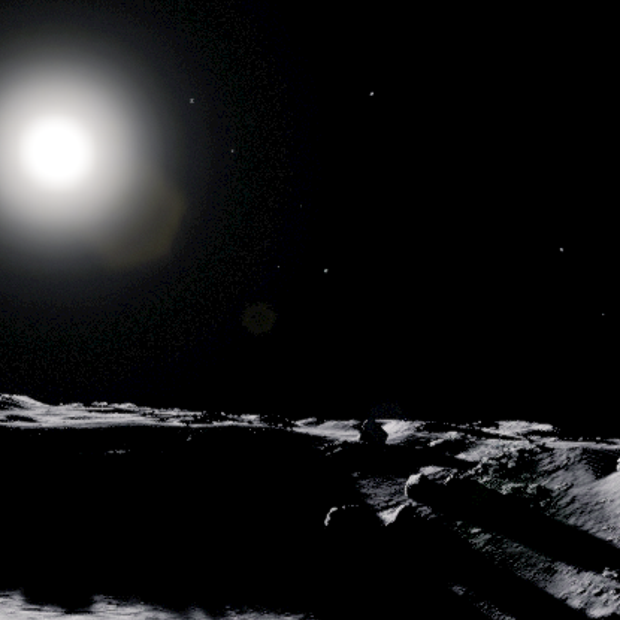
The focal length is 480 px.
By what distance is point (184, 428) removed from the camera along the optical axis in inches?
2279

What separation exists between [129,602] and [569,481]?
31.8m

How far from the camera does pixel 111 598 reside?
23.5 meters

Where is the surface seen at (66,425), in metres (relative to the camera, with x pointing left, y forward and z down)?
(28.93, 55.68, 14.28)

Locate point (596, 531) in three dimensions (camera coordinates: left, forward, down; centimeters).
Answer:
(-1804, 2842, 1417)

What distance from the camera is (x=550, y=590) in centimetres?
2417

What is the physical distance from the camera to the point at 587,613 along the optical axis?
72.2ft

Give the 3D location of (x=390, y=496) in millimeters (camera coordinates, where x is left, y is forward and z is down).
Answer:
(-6824, 38756, 16201)

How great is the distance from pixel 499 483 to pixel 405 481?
27.3 feet

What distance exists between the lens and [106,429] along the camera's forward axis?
54.9 meters

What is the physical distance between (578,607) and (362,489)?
20479 millimetres

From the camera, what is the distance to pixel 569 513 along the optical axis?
102 feet

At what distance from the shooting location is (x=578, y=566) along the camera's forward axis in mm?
25547

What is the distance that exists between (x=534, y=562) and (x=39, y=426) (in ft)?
171

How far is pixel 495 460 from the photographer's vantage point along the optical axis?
41.8m

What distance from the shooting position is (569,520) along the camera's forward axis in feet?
99.1
